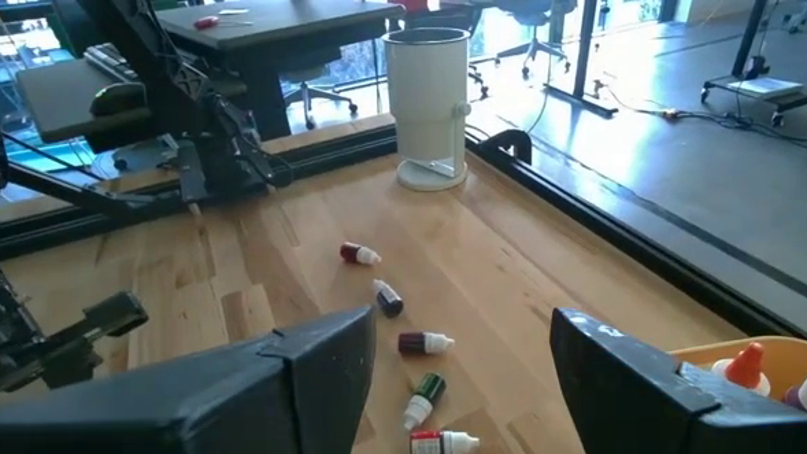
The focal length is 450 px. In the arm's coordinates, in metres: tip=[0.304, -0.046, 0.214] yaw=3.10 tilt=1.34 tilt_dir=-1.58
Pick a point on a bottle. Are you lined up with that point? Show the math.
Bottle: at (436, 445)
Going straight down, the gripper lands: below the image
Gap right in the image ≈ -0.029 m
Gap up in the image ≈ 0.096 m
Image right, in the arm's axes = (cos(yaw), sin(yaw)) = (cos(3.10), sin(3.10)) = (-0.999, 0.042)
Image up, in the arm's axes = (-sin(yaw), cos(yaw)) = (-0.042, -0.999)
Move = gap right × image right + gap up × image up = -0.029 × (-0.999, 0.042) + 0.096 × (-0.042, -0.999) = (0.025, -0.097) m
Target = tip + move = (0.304, -0.046) + (0.025, -0.097) = (0.329, -0.143) m
Distance to move = √(0.025² + (-0.097)²) = 0.100 m
Lined up (within 0.02 m)? 0.100 ≥ 0.02, so no
